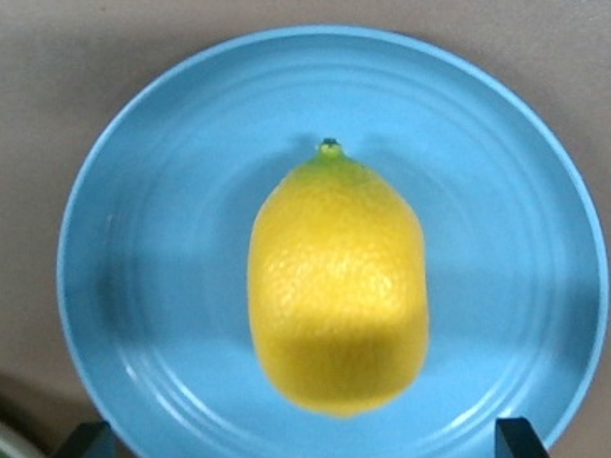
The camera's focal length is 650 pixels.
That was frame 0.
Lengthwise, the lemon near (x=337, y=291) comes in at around 3.5 inches.
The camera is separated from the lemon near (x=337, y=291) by 7.5 inches.
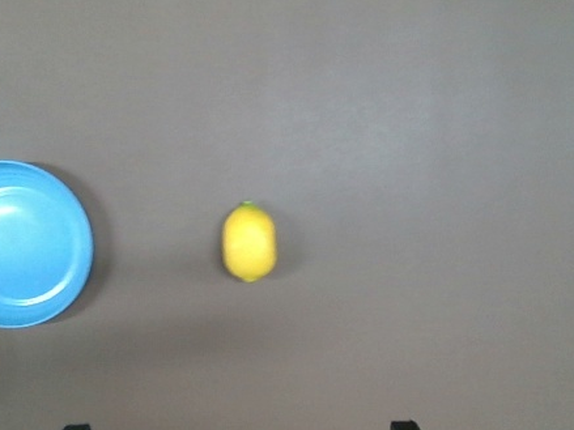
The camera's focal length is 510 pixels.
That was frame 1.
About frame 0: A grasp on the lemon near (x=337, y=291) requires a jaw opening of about 2.2 inches.
